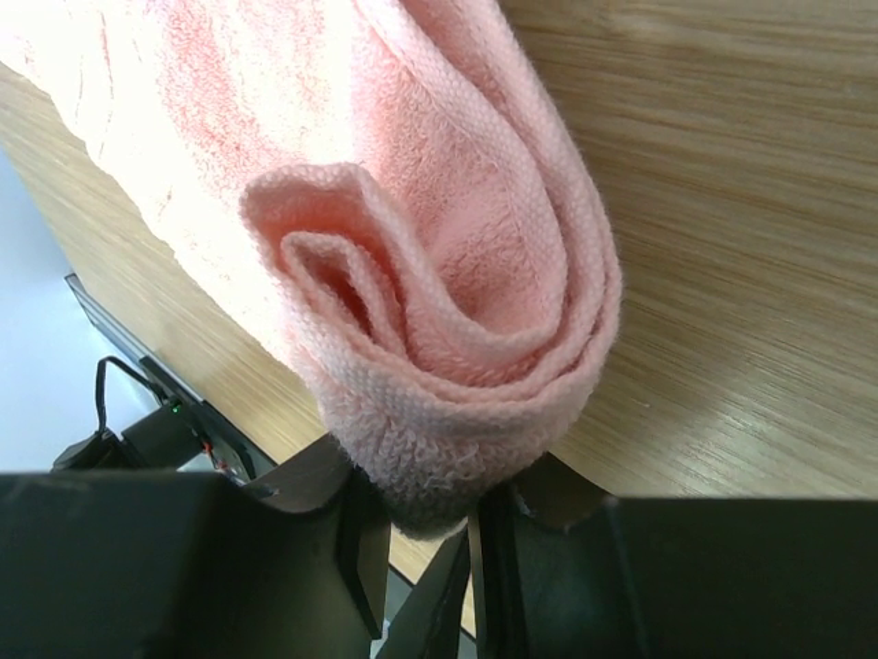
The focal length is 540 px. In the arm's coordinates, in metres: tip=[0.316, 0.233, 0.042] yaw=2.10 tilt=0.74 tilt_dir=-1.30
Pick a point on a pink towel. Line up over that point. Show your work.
Pink towel: at (358, 170)
Going straight down, the gripper lands at: (489, 346)
Offset right in the picture ≈ 0.003 m
Offset up in the picture ≈ 0.073 m
Picture right, in the arm's axes = (cos(yaw), sin(yaw)) = (cos(2.10), sin(2.10)) = (-0.505, 0.863)
Picture up, in the arm's axes = (-sin(yaw), cos(yaw)) = (-0.863, -0.505)
Move = offset right · picture right + offset up · picture up = 0.003 · (-0.505, 0.863) + 0.073 · (-0.863, -0.505) = (-0.065, -0.034) m
New position = tip + move = (0.316, 0.233) + (-0.065, -0.034) = (0.251, 0.199) m
Length of the move = √((-0.065)² + (-0.034)²) = 0.073 m
Lined up before the move (within 0.02 m)? 0.073 ≥ 0.02, so no
